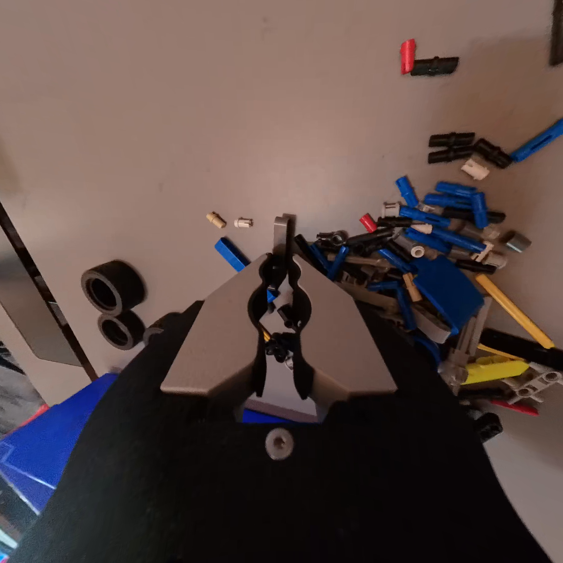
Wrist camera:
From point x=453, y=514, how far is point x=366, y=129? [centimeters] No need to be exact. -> 14
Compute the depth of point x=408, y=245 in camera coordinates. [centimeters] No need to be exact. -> 12
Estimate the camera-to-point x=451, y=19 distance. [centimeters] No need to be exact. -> 9
